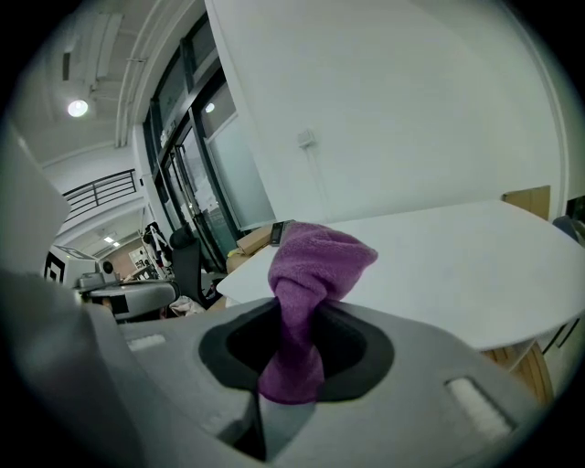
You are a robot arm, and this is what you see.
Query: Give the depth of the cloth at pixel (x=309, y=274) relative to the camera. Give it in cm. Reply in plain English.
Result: Roughly 9.1cm from the viewpoint.
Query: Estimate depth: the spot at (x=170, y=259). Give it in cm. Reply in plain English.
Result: That's 276.2cm.
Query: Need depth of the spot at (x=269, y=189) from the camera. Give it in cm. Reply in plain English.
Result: Somewhere near 91.4cm.
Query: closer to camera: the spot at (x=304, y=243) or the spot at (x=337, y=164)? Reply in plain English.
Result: The spot at (x=304, y=243), I think.
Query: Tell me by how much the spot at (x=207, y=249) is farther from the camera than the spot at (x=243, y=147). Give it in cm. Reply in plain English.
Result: The spot at (x=207, y=249) sits 106.3cm further back.
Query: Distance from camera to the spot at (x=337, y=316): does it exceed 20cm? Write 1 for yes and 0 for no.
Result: 0
